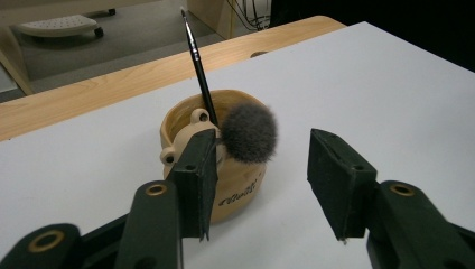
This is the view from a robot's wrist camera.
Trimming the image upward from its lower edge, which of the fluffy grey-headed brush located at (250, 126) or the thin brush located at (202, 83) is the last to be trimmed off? the thin brush
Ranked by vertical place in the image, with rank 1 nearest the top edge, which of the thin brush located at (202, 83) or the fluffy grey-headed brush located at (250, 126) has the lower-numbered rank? the thin brush
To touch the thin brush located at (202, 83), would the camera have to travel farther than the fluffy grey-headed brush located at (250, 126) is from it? yes
